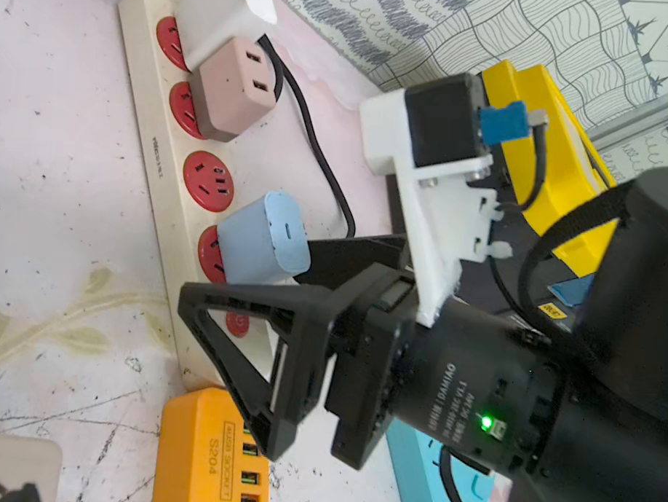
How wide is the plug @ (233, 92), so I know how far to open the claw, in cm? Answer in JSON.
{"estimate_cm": 5.2}
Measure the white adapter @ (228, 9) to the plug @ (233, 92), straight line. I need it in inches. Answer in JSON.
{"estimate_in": 1.8}
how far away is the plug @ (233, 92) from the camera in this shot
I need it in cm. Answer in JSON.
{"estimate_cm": 27.5}
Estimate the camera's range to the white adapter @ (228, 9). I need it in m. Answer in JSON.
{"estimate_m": 0.280}
